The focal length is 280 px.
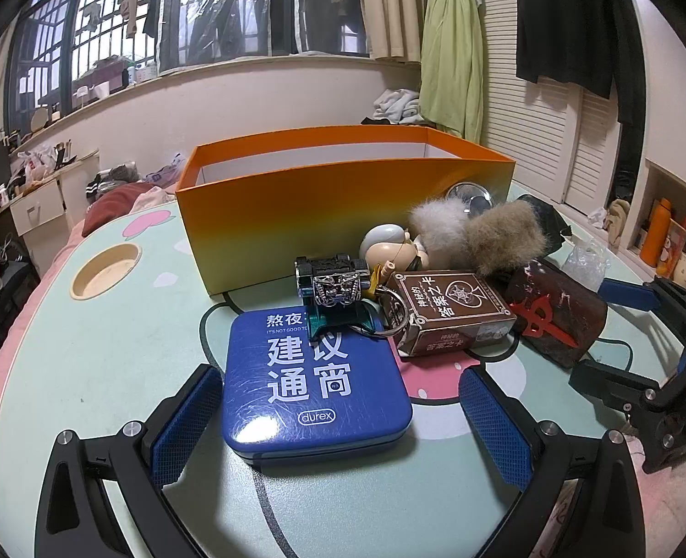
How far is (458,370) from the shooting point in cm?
12.1

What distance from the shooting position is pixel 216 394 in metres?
0.10

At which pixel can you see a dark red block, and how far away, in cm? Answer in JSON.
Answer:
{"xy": [556, 311], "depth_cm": 11.2}

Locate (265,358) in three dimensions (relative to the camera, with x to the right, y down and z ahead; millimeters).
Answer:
(-29, 30, 101)

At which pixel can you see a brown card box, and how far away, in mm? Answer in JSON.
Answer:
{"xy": [450, 306], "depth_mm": 125}

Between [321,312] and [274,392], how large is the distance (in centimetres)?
3.8

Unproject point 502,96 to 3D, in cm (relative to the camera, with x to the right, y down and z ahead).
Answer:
(68.9, -79.6, 89.0)

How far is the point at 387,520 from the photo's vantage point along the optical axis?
2.74 inches

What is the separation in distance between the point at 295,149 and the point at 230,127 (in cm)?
129.0

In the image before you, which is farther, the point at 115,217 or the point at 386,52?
the point at 386,52

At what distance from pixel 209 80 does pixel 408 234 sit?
1473mm

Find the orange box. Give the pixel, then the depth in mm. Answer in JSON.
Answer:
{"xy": [340, 209], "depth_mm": 145}

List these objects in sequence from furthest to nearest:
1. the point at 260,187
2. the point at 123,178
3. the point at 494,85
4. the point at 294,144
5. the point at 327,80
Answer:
the point at 327,80, the point at 123,178, the point at 494,85, the point at 294,144, the point at 260,187

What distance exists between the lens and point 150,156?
1.11 m

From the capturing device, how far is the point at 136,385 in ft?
0.34

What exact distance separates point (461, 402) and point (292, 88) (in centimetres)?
153.6

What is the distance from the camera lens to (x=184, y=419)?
7.2 cm

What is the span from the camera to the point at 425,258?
142 mm

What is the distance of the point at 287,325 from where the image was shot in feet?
0.37

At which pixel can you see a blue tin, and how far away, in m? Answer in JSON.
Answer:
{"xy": [313, 384], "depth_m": 0.093}

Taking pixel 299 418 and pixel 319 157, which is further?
pixel 319 157

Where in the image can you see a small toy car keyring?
[335,282]
